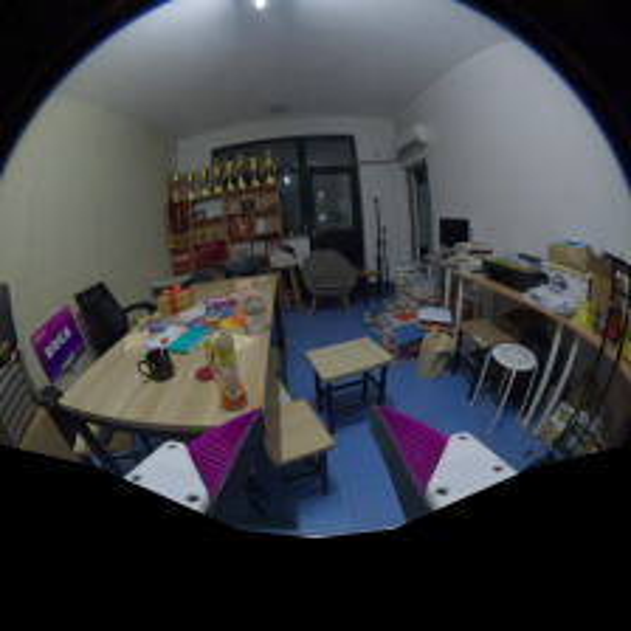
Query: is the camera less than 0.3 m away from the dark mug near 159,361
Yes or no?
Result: No.
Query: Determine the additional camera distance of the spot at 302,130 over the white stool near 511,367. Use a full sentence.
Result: The range offset of the spot at 302,130 beyond the white stool near 511,367 is 2.23 m.
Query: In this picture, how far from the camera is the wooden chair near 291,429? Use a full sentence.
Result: From the look of it, the wooden chair near 291,429 is 0.85 m from the camera.
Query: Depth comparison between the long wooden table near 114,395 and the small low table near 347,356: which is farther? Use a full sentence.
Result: Of the long wooden table near 114,395 and the small low table near 347,356, the camera is farther from the small low table.
